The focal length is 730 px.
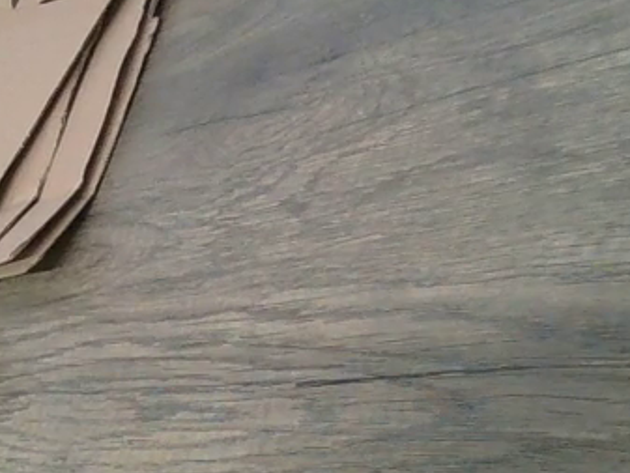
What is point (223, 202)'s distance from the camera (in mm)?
316

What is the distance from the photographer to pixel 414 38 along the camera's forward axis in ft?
1.01

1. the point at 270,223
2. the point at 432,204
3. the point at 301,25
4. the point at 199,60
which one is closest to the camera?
the point at 432,204

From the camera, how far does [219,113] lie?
0.35m

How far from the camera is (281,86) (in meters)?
0.34

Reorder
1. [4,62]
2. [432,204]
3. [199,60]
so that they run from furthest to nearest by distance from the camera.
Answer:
[4,62], [199,60], [432,204]

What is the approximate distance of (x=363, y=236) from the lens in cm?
26.5

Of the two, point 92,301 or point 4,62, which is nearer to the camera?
point 92,301

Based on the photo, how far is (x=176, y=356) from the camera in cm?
28.0

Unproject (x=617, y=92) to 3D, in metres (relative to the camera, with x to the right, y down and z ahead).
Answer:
(0.094, -0.045, 0.243)

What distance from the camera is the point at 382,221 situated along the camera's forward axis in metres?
0.26

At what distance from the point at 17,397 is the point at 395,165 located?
0.20 m

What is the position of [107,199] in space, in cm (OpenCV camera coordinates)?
(-10.7, -1.9, 36.8)

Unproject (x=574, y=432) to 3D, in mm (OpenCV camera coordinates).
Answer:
(65, 50, 192)

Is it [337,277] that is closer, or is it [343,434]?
[343,434]

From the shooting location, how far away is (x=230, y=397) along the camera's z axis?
25.5 centimetres

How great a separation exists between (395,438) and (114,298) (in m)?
0.16

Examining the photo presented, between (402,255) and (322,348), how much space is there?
1.63 inches

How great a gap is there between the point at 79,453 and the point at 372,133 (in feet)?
0.56

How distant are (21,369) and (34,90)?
0.22 m

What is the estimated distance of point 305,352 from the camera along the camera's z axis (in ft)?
0.82

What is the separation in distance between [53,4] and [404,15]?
32.1 cm

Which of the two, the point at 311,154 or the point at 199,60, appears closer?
the point at 311,154
